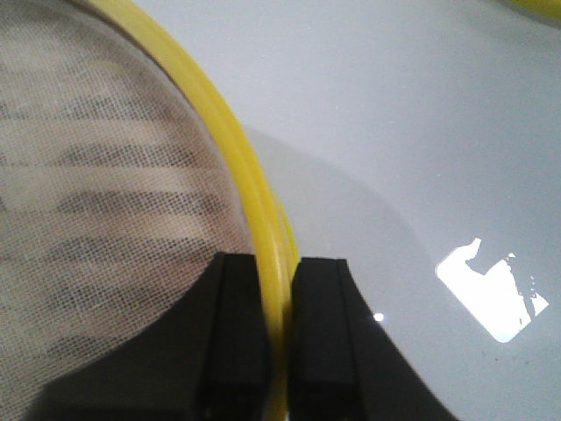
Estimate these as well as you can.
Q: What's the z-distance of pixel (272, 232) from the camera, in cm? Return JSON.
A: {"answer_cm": 9.8}
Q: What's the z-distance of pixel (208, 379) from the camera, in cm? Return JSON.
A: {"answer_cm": 7.2}
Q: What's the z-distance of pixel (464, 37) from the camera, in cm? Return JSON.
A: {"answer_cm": 24.0}
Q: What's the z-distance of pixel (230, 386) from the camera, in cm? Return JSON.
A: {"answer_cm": 7.2}
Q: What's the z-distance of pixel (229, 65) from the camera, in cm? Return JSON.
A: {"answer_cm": 24.5}
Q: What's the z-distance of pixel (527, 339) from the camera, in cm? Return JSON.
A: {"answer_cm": 21.7}
